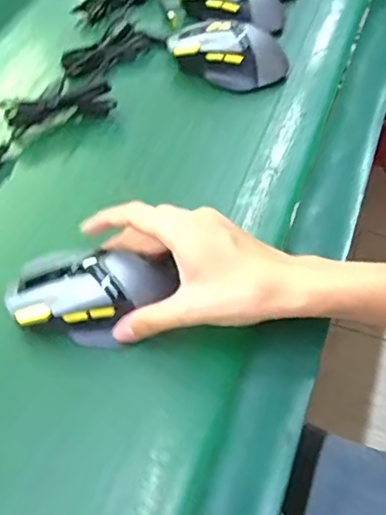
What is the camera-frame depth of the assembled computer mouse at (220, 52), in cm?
57.9
